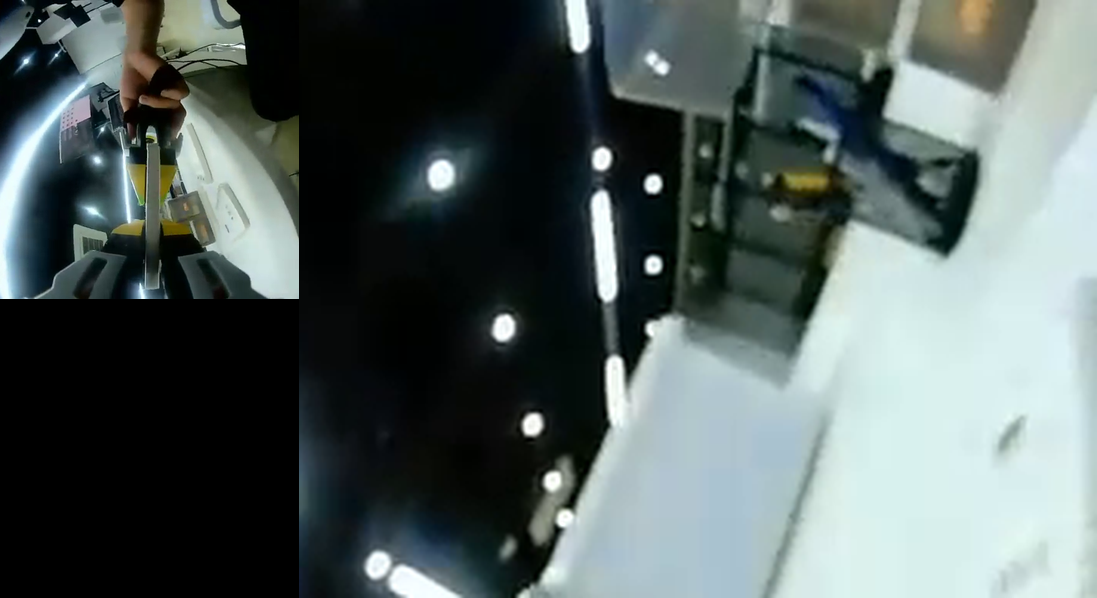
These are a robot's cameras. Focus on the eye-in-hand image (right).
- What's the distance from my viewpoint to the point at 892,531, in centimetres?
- roughly 34.3 cm
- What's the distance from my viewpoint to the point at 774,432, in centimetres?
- roughly 78.7 cm
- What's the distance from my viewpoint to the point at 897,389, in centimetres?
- roughly 46.1 cm
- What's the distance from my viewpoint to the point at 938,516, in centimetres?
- roughly 27.8 cm
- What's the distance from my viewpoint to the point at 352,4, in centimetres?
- roughly 240.4 cm
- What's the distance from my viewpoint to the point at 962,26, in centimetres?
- roughly 31.6 cm
